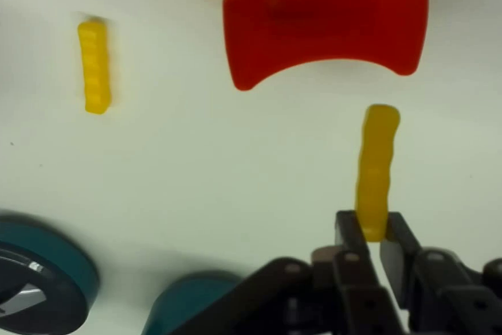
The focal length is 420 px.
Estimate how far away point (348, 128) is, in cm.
26.0
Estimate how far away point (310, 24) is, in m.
0.165
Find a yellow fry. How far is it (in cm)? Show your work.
Pixel: (376, 158)
Edges: (358, 171), (389, 175)
Size in pixels = √((389 - 358)² + (175 - 171)²) = 31 px
Real size ≈ 1.2 cm
Depth = focal length × real size / size in pixels = 420 × 1.2 / 31 = 16.3 cm
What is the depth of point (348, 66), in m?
0.237
